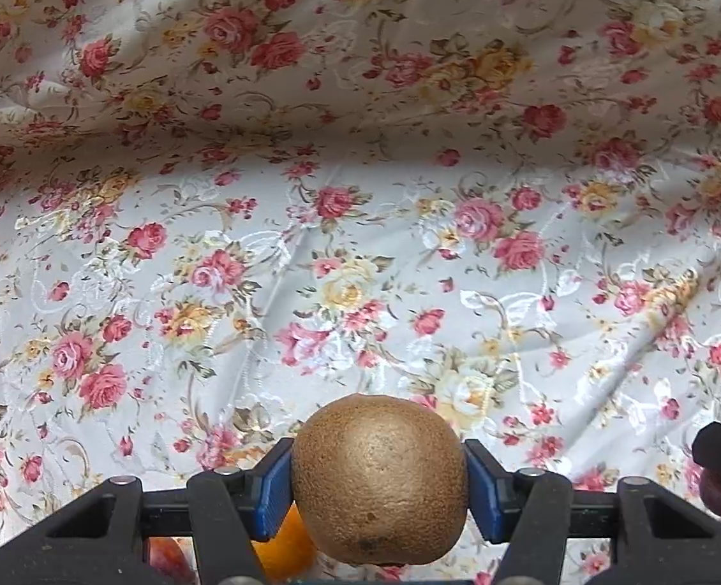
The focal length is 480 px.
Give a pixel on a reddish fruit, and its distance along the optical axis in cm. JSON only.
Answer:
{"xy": [167, 560], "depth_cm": 17.3}

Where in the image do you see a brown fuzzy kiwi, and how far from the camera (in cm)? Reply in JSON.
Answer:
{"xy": [378, 464], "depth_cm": 11.5}

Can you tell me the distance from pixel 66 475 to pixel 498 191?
29.1 cm

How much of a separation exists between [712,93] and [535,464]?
23.8 cm

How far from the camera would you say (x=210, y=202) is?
26.7cm

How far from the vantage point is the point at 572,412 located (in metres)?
0.219

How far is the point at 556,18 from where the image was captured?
0.195m

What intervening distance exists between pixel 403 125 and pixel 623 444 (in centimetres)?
22.0

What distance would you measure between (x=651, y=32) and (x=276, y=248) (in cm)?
23.3

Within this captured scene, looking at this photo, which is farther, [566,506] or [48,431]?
[48,431]

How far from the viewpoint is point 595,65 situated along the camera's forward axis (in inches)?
8.14

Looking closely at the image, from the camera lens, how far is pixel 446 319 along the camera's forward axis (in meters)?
0.242

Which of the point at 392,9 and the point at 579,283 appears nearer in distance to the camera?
the point at 392,9

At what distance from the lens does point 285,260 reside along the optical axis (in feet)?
0.819

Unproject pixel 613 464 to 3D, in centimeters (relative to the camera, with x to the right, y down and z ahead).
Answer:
(13.3, 8.8, 21.3)

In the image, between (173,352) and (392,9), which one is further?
(173,352)

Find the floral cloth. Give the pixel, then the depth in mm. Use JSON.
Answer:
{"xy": [353, 253], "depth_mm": 256}

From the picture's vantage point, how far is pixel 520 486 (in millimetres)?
99

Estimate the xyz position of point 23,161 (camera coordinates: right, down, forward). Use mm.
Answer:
(-255, -106, 286)

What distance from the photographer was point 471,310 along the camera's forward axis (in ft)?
0.803
